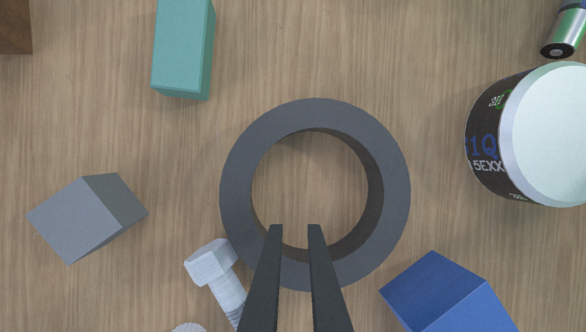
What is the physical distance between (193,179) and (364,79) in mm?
126

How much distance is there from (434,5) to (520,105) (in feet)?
0.277

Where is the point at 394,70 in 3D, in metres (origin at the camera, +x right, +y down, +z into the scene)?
(0.067, -0.063, 0.175)

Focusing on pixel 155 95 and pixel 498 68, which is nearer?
pixel 155 95

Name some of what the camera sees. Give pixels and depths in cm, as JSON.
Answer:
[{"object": "can", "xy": [532, 135], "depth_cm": 14.9}, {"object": "cube", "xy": [86, 215], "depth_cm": 12.9}, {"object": "block", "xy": [183, 48], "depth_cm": 13.9}, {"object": "battery", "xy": [565, 31], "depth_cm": 17.0}, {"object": "bolt", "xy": [219, 276], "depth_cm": 14.3}]

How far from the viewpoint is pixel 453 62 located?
0.179 m

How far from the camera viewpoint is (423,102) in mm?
178

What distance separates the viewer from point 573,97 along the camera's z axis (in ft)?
0.494

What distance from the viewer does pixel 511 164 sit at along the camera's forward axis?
0.150 meters

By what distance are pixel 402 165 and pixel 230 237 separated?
104 mm

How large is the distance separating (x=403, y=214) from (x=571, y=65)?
0.125 m

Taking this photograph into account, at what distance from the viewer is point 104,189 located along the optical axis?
13.8cm

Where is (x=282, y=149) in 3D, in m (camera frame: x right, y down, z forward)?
(-0.006, -0.010, 0.169)

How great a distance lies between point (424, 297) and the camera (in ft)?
0.497

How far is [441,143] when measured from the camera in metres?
0.180

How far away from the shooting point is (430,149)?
0.180 m

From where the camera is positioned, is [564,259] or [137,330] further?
[564,259]
